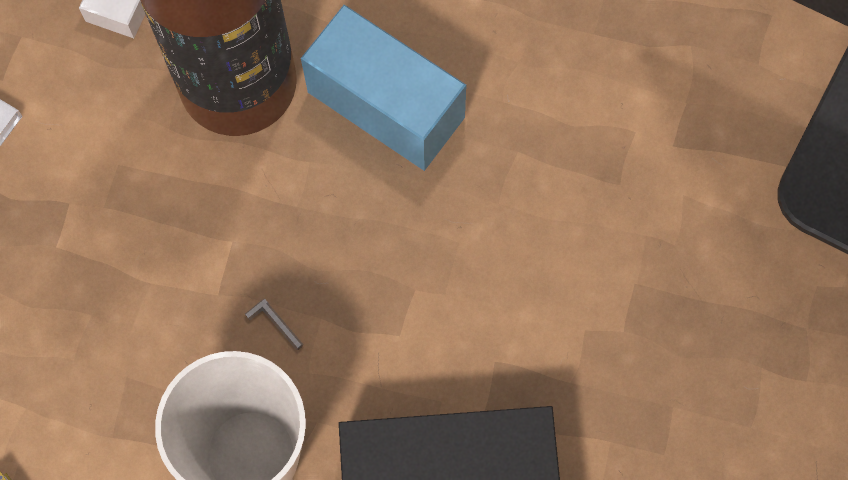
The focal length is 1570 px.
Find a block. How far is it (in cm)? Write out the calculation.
Position in the image: (384, 87)
Opposite edges: (315, 40), (452, 132)
Size in pixels = √((452 - 315)² + (132 - 40)²) = 165 px
Real size ≈ 10.2 cm
Distance from the camera = focal length × real size / size in pixels = 1570 × 10.2 / 165 = 97.1 cm
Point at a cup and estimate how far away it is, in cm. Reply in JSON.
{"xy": [231, 420], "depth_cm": 93.7}
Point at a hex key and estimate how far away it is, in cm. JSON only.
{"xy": [276, 322], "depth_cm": 95.3}
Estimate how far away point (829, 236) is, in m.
0.96
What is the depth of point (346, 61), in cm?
94.8
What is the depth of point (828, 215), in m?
0.96
